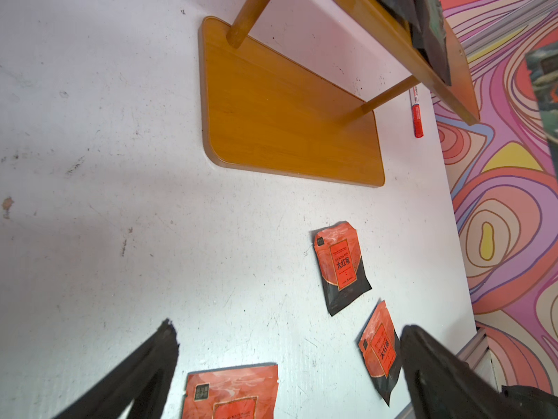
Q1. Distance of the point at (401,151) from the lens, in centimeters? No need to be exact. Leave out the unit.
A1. 45

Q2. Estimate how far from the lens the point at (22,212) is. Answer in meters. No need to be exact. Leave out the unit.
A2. 0.13

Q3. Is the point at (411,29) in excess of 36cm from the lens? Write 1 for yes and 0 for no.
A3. 0

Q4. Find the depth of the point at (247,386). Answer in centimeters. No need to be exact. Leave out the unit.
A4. 19

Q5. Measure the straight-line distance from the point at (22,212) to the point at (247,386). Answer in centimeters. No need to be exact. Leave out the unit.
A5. 18

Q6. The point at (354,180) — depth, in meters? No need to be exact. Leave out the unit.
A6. 0.32

